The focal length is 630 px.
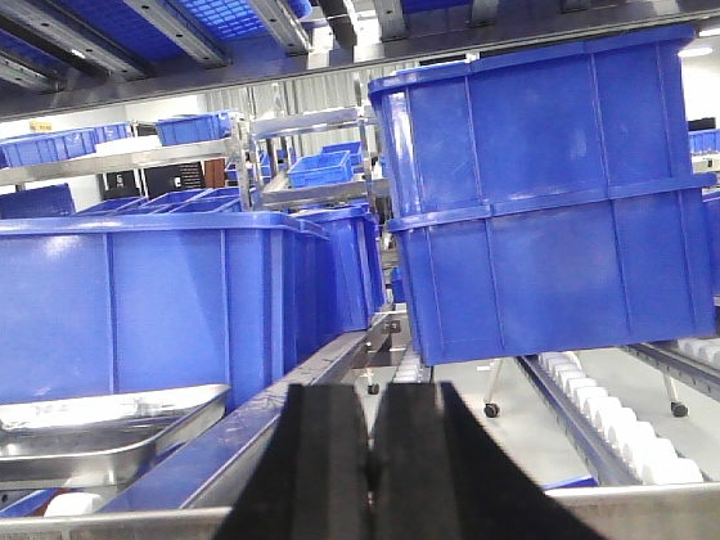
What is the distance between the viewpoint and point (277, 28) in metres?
1.10

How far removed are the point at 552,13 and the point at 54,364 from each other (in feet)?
3.32

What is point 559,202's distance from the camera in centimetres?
67.7

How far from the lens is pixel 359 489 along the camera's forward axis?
0.09 m

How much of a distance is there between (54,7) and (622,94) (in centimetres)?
82.9

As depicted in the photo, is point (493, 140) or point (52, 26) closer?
point (493, 140)

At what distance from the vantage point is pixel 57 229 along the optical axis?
539 millimetres

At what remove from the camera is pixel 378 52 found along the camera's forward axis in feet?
4.01

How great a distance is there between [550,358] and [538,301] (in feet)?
0.22

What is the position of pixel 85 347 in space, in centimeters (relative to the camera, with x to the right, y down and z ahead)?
(-23.4, 6.6, 54.6)

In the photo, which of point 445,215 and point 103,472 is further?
point 445,215

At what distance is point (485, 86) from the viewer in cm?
67.0

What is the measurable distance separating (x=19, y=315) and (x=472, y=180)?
0.45m

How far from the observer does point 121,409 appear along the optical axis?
0.51 meters

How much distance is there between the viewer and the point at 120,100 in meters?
1.35

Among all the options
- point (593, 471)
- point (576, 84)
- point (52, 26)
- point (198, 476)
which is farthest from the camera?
point (52, 26)

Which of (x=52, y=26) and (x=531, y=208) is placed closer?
(x=531, y=208)

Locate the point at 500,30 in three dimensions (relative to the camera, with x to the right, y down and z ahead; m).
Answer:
(0.250, -0.426, 1.119)

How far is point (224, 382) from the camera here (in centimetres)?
53.8

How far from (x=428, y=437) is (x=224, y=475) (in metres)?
0.26

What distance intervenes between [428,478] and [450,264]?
0.61m

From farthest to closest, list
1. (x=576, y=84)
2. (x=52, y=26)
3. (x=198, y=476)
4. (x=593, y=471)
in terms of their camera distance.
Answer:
(x=52, y=26), (x=576, y=84), (x=593, y=471), (x=198, y=476)

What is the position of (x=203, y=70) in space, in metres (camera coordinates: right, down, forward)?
(-0.317, -0.407, 1.285)
